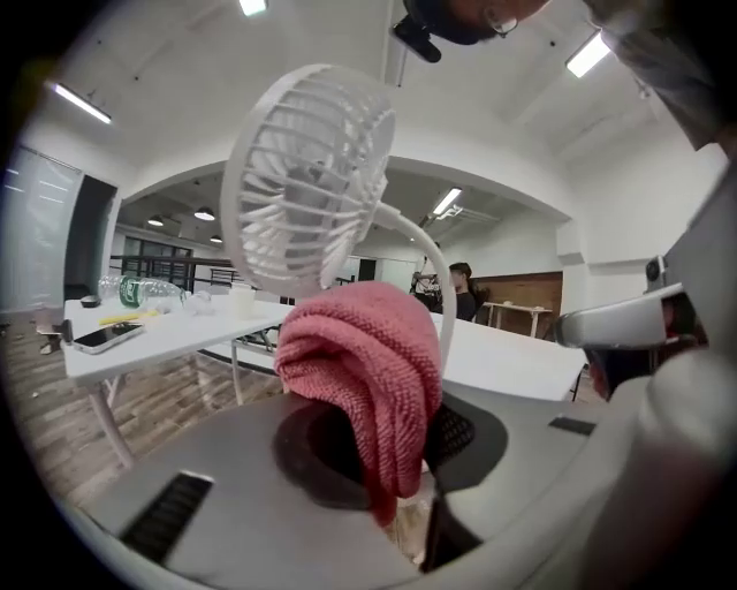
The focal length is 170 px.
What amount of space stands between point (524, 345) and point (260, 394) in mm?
1564

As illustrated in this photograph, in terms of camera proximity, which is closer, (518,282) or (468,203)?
(518,282)

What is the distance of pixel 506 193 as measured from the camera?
1.598m

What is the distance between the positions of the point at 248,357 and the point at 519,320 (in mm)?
4159

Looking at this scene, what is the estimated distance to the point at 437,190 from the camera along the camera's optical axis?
3.802 meters

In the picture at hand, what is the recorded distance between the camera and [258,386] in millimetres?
1067

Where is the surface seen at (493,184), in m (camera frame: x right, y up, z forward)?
(1.181, 1.103, 1.524)

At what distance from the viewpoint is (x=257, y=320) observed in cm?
42.3

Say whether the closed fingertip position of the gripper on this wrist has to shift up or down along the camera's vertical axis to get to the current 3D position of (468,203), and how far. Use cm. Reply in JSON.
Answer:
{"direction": "up", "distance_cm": 214.7}

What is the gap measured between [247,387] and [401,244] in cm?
538.9

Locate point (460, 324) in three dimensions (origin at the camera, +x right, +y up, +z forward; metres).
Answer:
(0.339, -0.170, 0.727)

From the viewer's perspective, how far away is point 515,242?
9.770 ft

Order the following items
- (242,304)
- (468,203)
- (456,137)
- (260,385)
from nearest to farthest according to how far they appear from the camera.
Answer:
(242,304) → (260,385) → (456,137) → (468,203)

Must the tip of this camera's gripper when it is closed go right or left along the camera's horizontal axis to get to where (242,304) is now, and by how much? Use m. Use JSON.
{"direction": "left", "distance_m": 0.403}

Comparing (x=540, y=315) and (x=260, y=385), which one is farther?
(x=540, y=315)

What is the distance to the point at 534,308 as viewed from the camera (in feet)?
7.579

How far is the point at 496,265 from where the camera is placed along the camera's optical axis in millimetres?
3551

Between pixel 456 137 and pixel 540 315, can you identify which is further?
pixel 540 315

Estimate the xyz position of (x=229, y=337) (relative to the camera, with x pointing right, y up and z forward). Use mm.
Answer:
(-334, -109, 291)

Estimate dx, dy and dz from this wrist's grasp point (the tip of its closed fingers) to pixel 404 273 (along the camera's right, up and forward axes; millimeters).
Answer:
(673, 481, 5536)

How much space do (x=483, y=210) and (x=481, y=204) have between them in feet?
0.488

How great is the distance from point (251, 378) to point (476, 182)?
9.427 feet

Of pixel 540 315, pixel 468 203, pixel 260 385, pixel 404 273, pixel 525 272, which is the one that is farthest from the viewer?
pixel 404 273

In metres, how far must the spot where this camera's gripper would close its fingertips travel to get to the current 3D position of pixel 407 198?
4.921

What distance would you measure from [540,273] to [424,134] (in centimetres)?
286.7

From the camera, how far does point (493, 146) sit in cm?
147.2

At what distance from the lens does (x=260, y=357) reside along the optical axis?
56.60 inches
